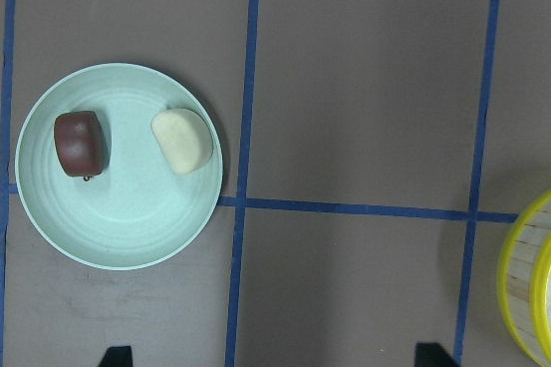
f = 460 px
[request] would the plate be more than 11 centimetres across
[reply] yep
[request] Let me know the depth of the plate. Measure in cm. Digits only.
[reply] 47.4
